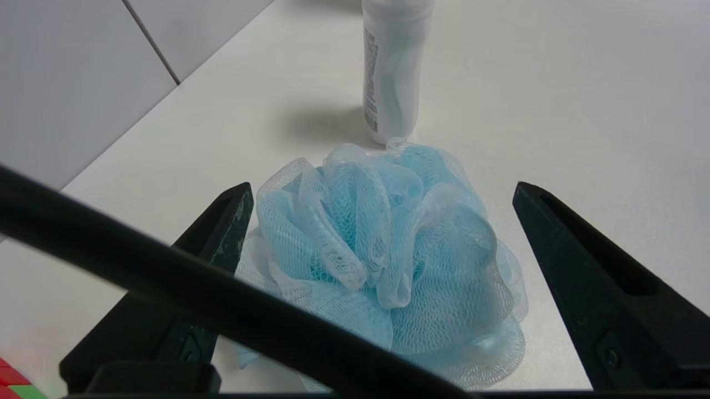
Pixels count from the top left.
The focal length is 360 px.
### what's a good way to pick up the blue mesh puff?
close the jaws gently around its middle and lift slowly, since it's soft and the loose mesh could snag.

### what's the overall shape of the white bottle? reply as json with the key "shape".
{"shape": "cylinder"}

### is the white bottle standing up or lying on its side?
it's standing upright.

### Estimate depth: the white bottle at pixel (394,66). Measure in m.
0.226 m

